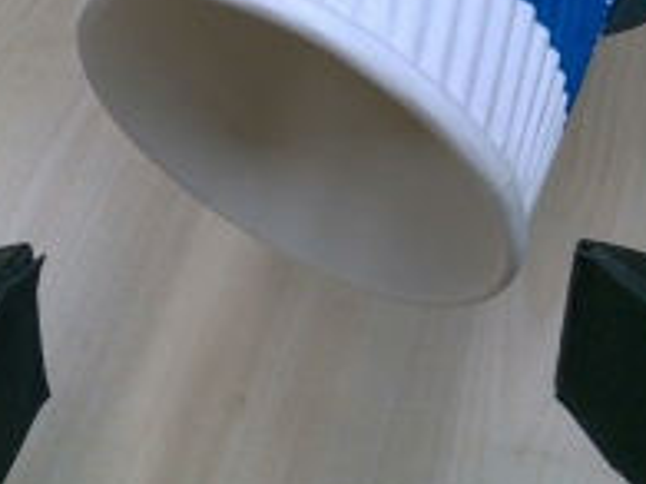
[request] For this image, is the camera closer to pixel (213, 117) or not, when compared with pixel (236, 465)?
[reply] Yep.
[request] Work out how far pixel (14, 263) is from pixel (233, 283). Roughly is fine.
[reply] 5 inches.
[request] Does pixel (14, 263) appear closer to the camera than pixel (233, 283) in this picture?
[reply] Yep.
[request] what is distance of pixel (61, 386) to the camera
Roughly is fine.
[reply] 7 inches.
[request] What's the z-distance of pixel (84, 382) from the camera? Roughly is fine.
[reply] 7 inches.
